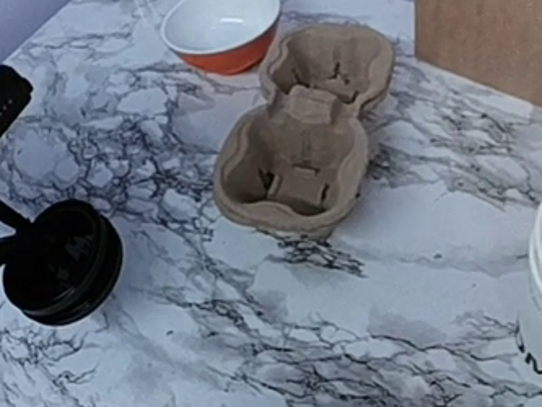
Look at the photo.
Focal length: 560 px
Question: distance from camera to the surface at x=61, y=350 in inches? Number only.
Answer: 15.6

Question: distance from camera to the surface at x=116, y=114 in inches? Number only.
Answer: 21.6

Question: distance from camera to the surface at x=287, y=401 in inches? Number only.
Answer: 13.7

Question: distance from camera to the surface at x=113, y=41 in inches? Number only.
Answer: 24.8

